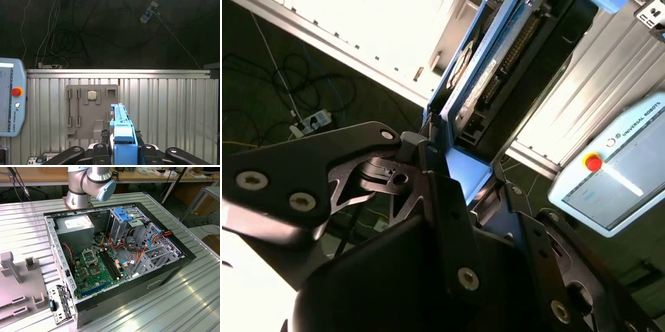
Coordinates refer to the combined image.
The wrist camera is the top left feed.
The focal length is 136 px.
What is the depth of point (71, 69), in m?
0.55
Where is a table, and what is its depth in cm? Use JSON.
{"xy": [172, 113], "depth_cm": 56.1}
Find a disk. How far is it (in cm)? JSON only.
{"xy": [120, 120], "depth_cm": 15.8}
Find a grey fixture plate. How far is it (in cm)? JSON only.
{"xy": [91, 110], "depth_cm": 54.0}
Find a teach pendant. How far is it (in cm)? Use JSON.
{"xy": [10, 100], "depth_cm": 50.6}
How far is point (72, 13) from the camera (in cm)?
135.8
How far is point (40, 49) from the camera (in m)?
1.37
